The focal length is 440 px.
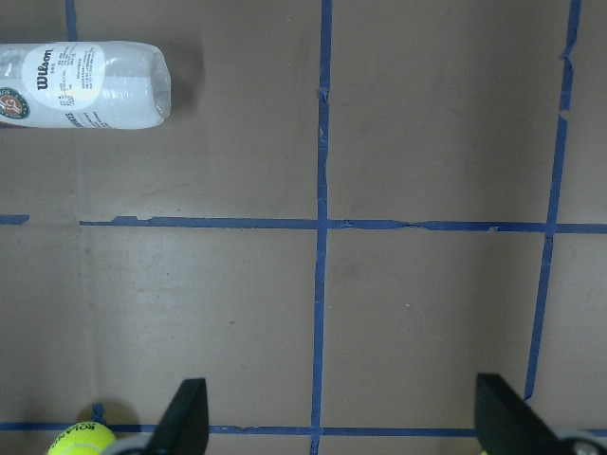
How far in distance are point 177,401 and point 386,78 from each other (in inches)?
14.63

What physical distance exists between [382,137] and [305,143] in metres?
0.076

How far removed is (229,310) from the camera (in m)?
0.468

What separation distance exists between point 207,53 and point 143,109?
3.70 inches

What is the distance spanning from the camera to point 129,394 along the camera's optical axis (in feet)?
1.593

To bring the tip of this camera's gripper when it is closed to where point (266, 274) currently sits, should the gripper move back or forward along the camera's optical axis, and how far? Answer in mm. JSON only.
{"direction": "forward", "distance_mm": 301}

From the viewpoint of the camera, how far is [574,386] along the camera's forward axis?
0.487m

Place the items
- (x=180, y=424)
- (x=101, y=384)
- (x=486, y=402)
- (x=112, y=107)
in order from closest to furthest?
(x=180, y=424)
(x=486, y=402)
(x=112, y=107)
(x=101, y=384)

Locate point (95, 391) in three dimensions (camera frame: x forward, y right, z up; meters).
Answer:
(0.485, -0.237, -0.186)

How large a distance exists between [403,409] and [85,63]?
464 millimetres

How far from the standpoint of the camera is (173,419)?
4.67 inches

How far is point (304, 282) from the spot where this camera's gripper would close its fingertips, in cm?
30.3

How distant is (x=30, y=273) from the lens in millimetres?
459

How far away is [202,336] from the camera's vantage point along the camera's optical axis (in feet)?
1.552

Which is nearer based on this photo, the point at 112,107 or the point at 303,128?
the point at 112,107

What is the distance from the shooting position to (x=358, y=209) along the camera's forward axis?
448 millimetres

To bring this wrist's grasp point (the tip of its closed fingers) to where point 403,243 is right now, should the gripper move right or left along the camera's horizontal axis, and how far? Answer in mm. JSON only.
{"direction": "right", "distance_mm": 87}

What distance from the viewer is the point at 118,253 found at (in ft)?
1.495

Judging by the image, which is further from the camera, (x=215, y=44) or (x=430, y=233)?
(x=430, y=233)

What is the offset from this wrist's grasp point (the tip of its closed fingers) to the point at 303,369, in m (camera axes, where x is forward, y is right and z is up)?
(0.321, -0.018, -0.099)

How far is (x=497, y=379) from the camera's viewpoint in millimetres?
139

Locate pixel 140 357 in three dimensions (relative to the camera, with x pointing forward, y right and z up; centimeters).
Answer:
(47.7, -18.4, -14.6)

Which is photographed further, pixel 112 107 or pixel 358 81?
pixel 358 81

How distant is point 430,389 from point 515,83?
0.333 m

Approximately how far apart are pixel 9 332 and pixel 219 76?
35.6 centimetres

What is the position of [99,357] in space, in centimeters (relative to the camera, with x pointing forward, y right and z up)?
(47.7, -22.9, -14.6)

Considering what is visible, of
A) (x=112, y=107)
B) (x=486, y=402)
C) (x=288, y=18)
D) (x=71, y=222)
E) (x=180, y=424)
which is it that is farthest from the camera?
(x=71, y=222)
